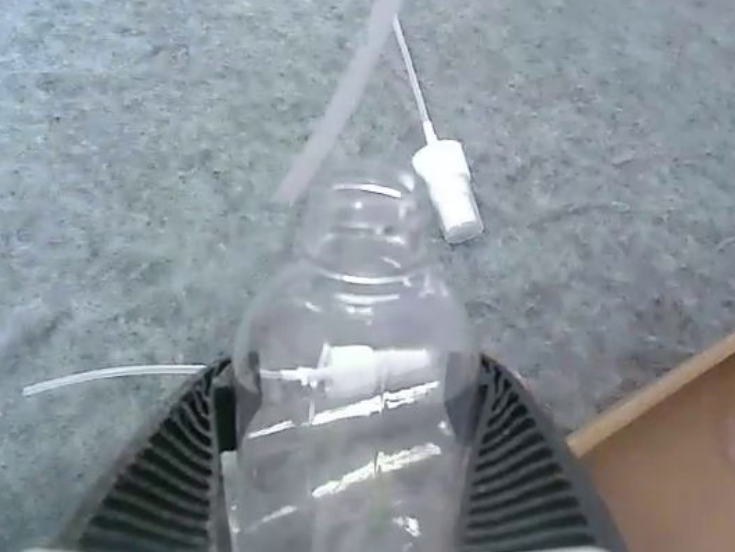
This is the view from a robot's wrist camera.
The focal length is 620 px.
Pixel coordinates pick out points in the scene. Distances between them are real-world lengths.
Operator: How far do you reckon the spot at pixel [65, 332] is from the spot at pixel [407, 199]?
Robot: about 148 millimeters
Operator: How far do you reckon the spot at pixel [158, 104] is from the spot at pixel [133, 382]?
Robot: about 133 millimeters
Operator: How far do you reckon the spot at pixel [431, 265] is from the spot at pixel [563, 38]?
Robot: about 168 millimeters
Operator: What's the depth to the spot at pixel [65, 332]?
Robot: about 241 millimeters
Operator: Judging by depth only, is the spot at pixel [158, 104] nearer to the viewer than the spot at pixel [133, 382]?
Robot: no
